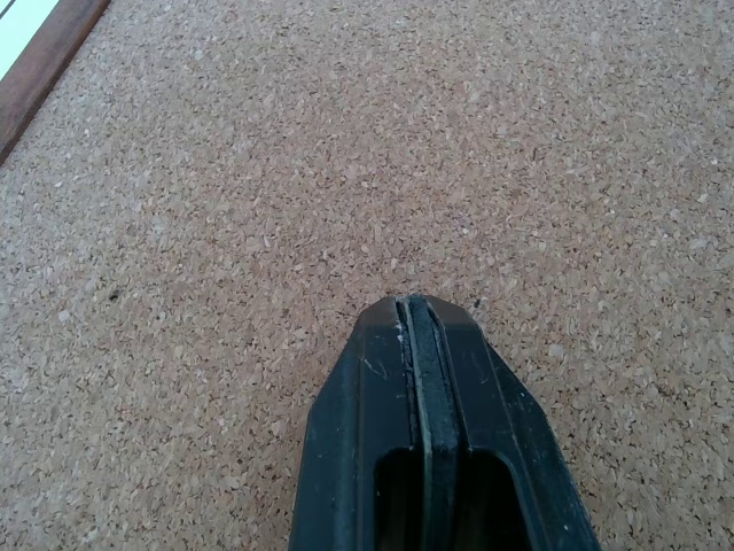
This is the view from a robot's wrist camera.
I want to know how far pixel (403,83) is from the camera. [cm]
about 13.5 centimetres
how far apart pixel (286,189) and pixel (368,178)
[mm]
about 23 millimetres
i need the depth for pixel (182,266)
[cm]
about 11.7 centimetres
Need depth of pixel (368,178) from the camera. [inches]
about 4.8 inches
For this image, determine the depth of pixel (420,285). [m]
about 0.109 metres
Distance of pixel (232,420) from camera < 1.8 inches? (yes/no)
no
